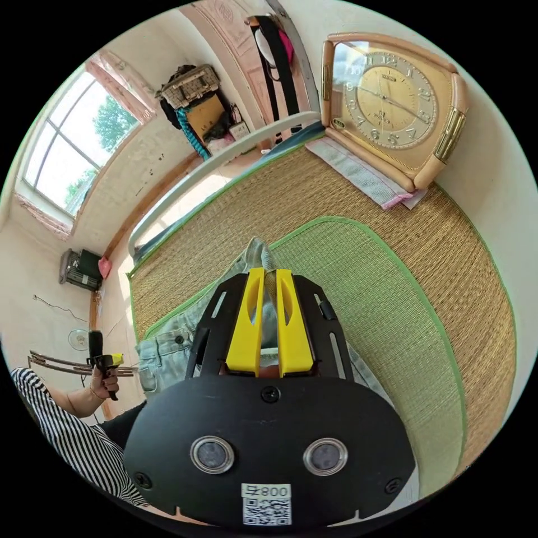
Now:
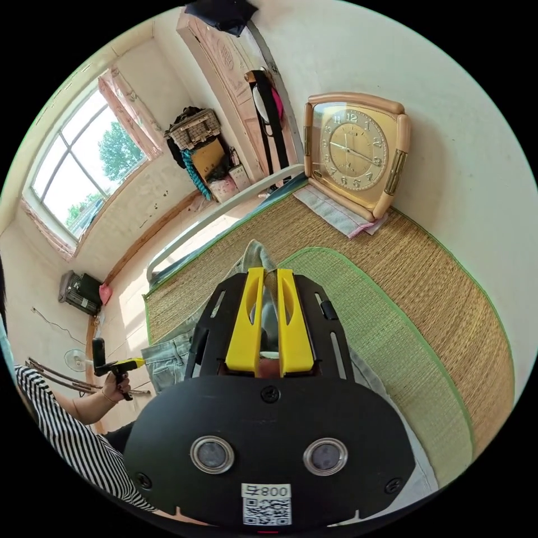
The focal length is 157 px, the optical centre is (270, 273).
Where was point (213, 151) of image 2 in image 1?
[211, 108]
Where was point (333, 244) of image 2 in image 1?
[360, 214]
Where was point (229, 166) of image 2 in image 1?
[229, 123]
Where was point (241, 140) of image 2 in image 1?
[243, 93]
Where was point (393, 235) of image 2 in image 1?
[435, 214]
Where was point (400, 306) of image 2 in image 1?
[438, 314]
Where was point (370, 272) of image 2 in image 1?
[408, 261]
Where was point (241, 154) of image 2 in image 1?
[243, 109]
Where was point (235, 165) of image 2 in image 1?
[236, 122]
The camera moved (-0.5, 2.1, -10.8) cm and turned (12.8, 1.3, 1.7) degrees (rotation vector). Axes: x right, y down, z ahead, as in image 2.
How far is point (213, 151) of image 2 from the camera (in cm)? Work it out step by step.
Same point in image 1: (211, 108)
Lens distortion: too large to triangulate
Depth ≈ 123.4 cm
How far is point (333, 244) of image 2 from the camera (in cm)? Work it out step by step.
Same point in image 1: (360, 214)
Lens distortion: too large to triangulate
Depth ≈ 37.3 cm
